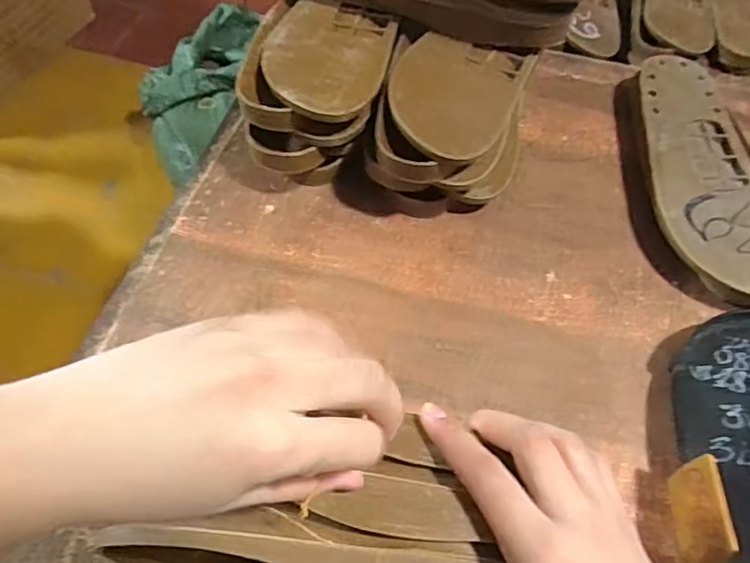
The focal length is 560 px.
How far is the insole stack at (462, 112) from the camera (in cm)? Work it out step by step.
Endpoints: (457, 40), (422, 216)
Physical size ≈ 14.2 cm
Size in the image = √((457 − 422)² + (216 − 40)²) = 179 px
Depth = focal length × physical size / size in the image = 560 × 14.2 / 179 = 44.4 cm
